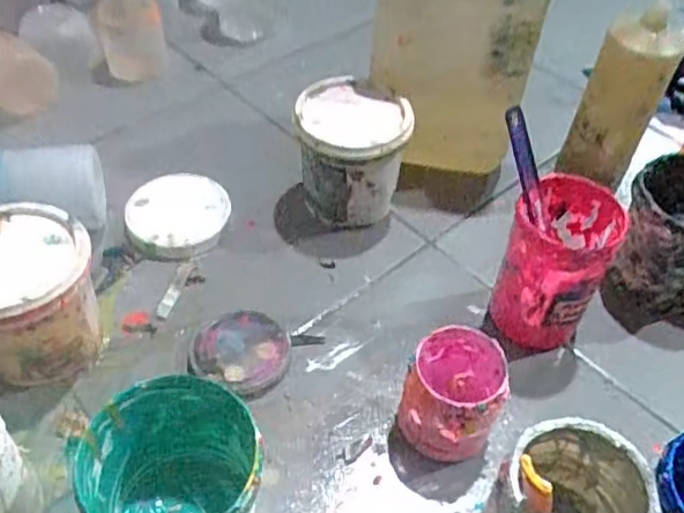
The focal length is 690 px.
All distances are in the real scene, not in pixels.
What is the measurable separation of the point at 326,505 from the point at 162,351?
0.723 ft

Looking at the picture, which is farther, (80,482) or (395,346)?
(395,346)

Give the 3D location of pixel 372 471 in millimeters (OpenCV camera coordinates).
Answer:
(27, 190, 605)

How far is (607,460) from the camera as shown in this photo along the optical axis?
512 millimetres

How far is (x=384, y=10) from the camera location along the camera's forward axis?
26.46 inches

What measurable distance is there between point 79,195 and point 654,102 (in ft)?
2.009

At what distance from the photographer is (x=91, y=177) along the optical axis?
0.681m

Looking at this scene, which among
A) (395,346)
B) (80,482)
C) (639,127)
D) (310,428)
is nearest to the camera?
(80,482)

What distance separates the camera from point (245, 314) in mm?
676

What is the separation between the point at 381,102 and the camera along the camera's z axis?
2.476 feet

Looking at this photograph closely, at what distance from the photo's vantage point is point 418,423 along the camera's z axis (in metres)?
0.578

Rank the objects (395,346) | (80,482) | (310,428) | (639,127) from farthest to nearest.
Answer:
(639,127) > (395,346) > (310,428) > (80,482)

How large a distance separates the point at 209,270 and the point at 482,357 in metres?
0.293

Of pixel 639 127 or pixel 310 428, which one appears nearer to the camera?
pixel 310 428

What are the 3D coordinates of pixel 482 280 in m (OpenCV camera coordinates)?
(0.151, 0.026, 0.741)

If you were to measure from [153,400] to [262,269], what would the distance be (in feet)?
0.804

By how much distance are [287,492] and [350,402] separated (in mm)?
104

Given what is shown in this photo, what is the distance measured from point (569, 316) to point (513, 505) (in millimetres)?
248

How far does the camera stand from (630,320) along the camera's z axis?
28.47 inches

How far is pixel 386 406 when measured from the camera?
2.123ft

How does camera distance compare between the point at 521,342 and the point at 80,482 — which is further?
the point at 521,342

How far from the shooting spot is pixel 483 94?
2.463ft

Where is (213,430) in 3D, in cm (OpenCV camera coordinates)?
(-10.0, 13.5, 53.3)
